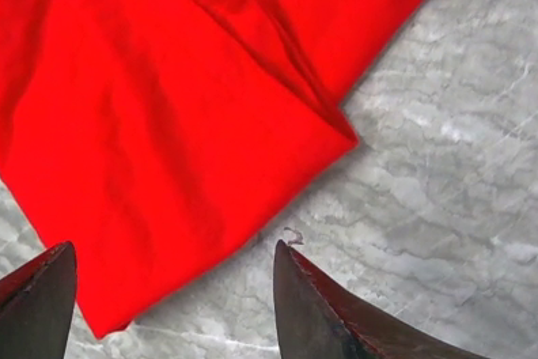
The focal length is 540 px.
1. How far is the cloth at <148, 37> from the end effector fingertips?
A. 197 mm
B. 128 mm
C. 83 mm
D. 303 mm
B
